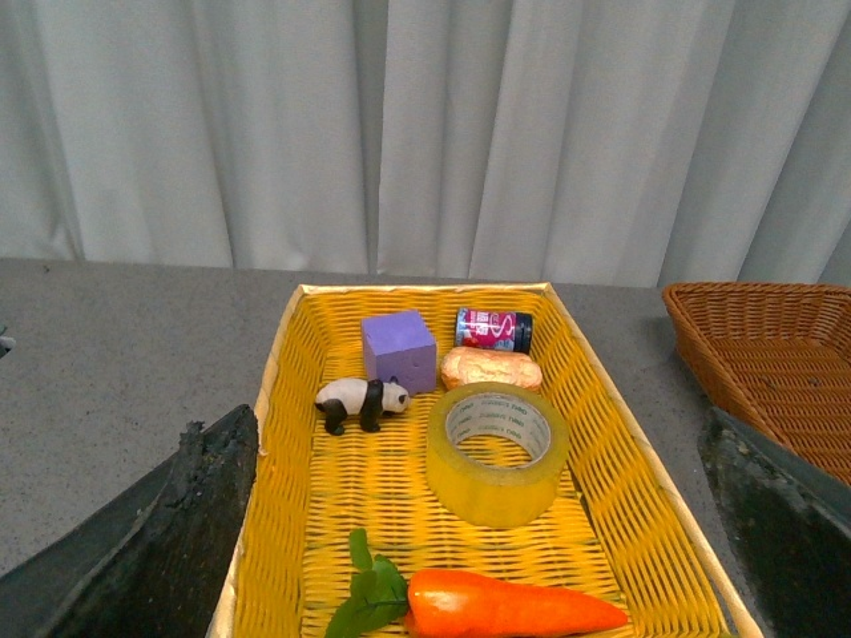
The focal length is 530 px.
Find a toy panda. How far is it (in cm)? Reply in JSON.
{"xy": [343, 398], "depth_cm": 45.2}
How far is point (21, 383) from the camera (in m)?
0.513
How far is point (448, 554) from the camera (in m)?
0.375
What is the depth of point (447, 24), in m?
0.560
